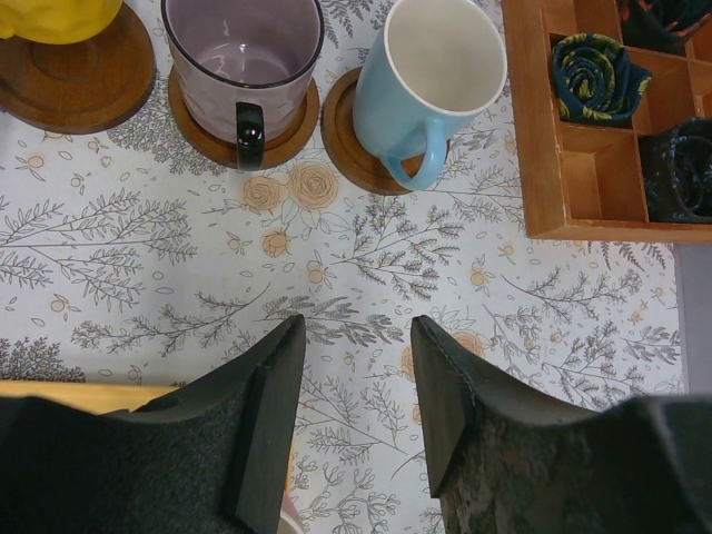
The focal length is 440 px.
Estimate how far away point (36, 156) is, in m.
0.28
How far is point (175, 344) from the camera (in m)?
0.29
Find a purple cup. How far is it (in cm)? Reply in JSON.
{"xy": [246, 55], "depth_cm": 32.2}
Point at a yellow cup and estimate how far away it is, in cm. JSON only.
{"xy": [40, 21], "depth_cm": 22.6}
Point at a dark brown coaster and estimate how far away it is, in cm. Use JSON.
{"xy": [82, 88], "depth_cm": 29.1}
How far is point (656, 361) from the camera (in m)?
0.42
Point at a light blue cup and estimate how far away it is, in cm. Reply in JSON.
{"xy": [434, 72], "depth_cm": 31.8}
